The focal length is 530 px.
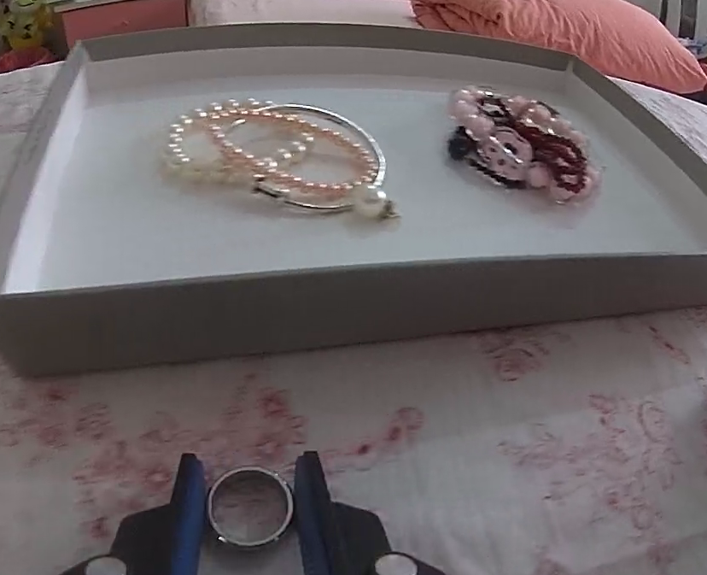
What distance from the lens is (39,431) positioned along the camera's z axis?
0.394 feet

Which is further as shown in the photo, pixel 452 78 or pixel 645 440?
pixel 452 78

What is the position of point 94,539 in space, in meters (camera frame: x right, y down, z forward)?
(-0.060, 0.060, 0.103)

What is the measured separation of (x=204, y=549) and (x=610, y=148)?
0.313 metres

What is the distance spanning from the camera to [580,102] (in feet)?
1.077

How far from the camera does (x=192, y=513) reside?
0.089 metres

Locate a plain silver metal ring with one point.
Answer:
(249,507)

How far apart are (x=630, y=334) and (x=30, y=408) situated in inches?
8.17

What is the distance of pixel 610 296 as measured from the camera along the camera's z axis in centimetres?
17.1

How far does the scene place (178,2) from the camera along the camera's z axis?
154.9cm

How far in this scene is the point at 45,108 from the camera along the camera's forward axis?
0.186 metres

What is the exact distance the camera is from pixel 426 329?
0.158m

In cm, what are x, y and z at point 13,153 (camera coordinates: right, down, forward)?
(-16.5, -7.3, 21.6)

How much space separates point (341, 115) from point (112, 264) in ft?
0.476

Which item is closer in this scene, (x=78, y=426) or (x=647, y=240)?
(x=78, y=426)

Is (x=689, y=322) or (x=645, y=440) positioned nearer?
(x=645, y=440)

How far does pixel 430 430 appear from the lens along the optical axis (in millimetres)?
141

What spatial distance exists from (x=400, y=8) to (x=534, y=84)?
1.364 m
